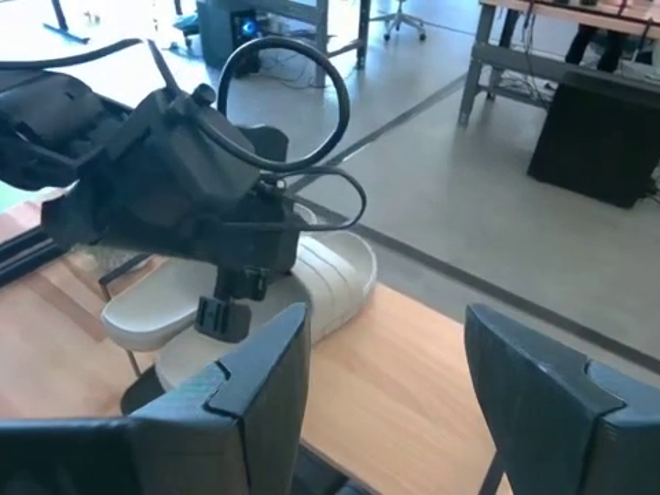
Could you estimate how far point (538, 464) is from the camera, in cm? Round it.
The depth is 7 cm.

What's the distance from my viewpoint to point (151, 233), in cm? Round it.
That's 31 cm.

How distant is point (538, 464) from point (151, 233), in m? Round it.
Looks like 0.29 m.

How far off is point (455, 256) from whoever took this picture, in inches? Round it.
About 80 in from the camera.

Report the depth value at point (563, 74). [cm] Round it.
240 cm, roughly.

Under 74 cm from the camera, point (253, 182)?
yes

